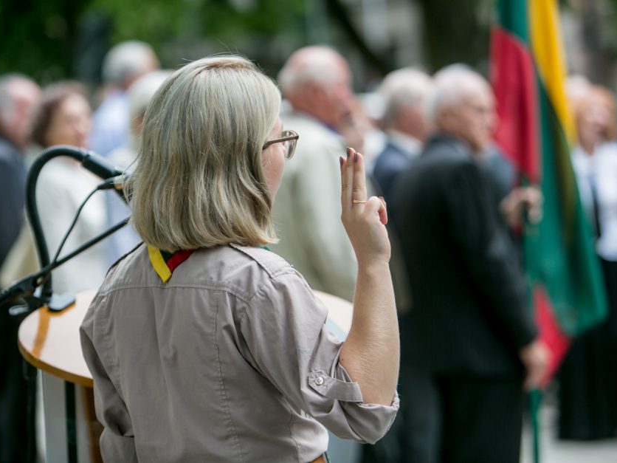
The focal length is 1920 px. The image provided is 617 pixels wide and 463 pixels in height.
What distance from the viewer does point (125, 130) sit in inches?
518

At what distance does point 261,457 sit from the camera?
3652 mm

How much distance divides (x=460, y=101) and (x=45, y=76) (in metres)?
21.4

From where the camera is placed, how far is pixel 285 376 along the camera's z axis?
3.51 metres

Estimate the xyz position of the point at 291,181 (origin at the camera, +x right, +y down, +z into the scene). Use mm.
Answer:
(-70, -203, 7789)

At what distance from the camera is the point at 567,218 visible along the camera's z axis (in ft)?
33.2

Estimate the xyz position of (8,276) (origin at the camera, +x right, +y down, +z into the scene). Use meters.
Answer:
(-1.29, 0.19, 8.23)

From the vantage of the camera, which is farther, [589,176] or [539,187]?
[589,176]

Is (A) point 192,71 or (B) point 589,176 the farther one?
(B) point 589,176

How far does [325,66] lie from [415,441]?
1793 mm

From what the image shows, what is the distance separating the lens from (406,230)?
8610mm

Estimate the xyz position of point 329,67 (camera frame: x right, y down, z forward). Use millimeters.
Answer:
(96, -747, 8766)

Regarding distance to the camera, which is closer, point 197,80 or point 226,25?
point 197,80

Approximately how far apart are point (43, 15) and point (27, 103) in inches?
713

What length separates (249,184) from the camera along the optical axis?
146 inches

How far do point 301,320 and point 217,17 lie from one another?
1014 inches

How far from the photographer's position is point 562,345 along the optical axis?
10713mm

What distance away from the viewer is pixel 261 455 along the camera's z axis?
365cm

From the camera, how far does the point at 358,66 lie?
2083 inches

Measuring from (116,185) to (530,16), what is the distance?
6.02m

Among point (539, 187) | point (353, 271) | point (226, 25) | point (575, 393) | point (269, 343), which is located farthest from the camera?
point (226, 25)

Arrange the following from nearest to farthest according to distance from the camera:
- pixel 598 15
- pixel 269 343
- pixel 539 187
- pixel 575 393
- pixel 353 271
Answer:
pixel 269 343 < pixel 353 271 < pixel 539 187 < pixel 575 393 < pixel 598 15

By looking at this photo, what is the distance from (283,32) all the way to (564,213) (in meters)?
20.9
